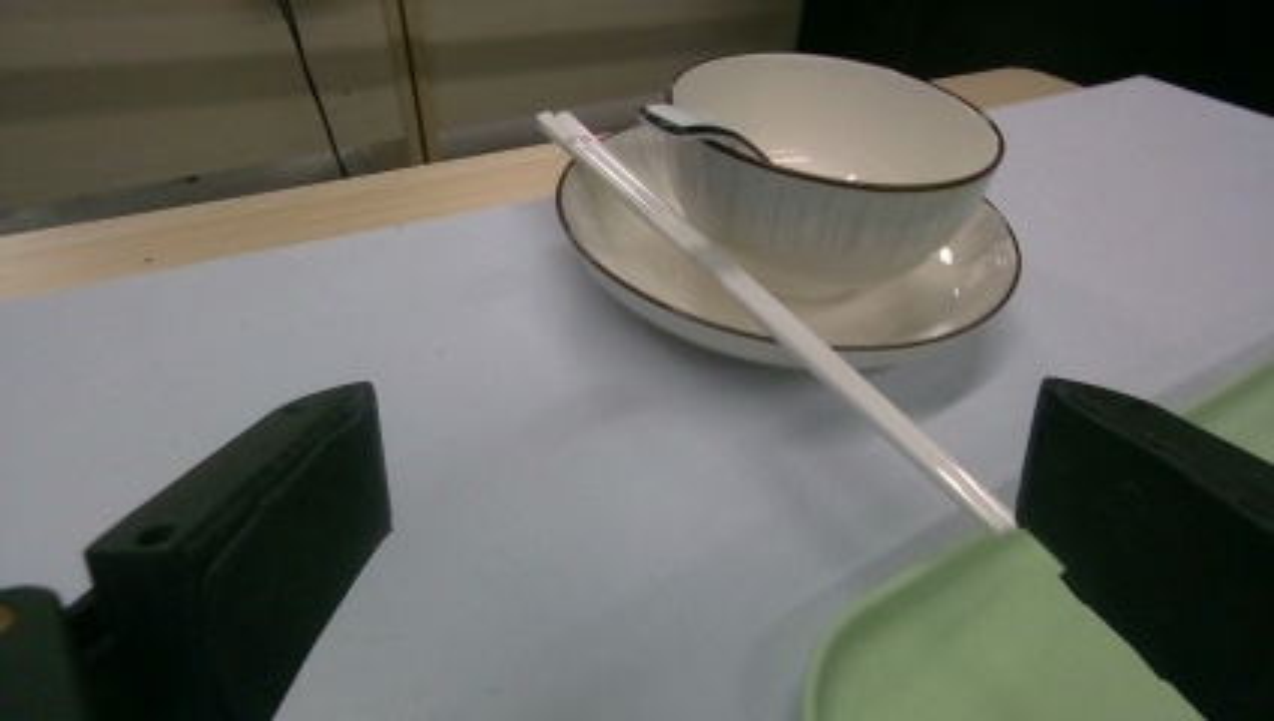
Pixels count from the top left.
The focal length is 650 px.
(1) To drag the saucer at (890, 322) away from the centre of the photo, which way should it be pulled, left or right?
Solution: right
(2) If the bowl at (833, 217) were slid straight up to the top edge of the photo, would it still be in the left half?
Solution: no
